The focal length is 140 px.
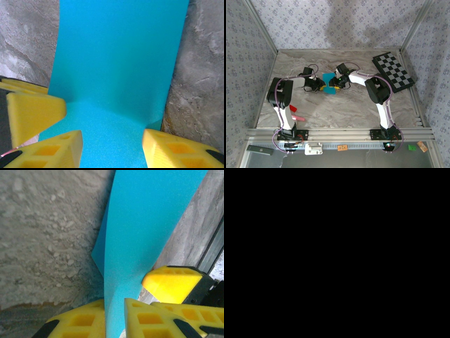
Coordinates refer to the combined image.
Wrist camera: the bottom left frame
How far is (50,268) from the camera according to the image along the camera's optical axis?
0.205 feet

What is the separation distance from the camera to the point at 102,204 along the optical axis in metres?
0.067

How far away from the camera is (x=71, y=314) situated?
68 millimetres

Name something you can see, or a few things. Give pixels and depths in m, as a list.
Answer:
- sheet [147, 222]: 0.101 m

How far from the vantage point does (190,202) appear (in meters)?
0.156

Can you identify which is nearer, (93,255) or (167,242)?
(93,255)

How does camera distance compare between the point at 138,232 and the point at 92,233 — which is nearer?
the point at 92,233

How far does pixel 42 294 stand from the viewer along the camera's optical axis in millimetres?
65

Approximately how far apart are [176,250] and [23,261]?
0.195 m

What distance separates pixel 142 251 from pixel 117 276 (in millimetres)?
32

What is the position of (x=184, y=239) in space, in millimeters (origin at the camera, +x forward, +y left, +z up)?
(205, -105, 22)

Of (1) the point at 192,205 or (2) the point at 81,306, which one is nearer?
(2) the point at 81,306

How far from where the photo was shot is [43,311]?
70 millimetres

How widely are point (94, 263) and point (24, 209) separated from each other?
46 millimetres

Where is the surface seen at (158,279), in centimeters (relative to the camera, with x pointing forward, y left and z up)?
(14.9, -4.9, -2.7)

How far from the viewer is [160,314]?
0.221 feet

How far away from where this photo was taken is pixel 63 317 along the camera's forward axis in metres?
0.065

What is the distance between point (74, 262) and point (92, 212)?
2.7 cm
